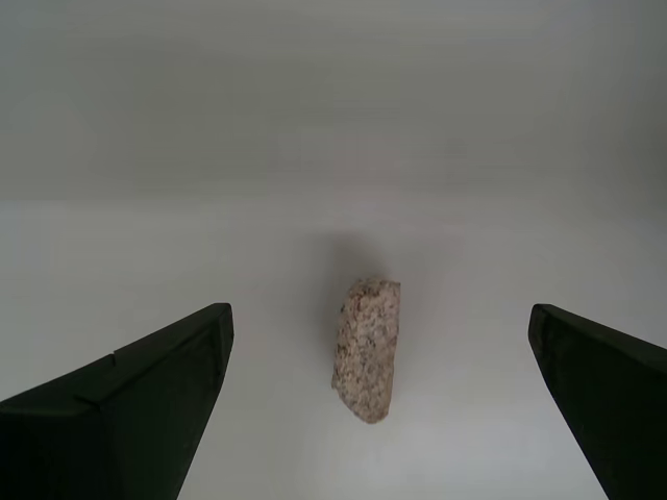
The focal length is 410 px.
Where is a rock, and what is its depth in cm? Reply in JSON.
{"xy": [367, 347], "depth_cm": 16.7}
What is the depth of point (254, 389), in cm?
20.0
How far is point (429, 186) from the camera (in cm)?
20.1
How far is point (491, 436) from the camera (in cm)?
21.0
